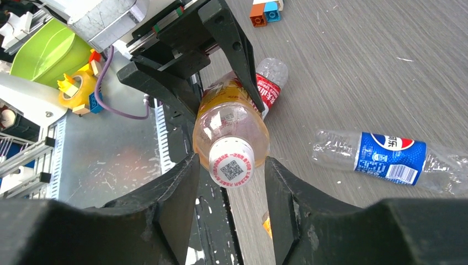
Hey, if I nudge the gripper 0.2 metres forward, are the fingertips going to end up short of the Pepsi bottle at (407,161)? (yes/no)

no

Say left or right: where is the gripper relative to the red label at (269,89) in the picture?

left

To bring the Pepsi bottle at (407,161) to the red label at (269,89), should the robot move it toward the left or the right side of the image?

left

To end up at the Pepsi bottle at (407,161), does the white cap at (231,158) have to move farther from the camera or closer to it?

farther

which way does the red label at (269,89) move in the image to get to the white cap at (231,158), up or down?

down

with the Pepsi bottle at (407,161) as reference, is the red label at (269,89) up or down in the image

up

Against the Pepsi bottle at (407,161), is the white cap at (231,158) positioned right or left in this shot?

left

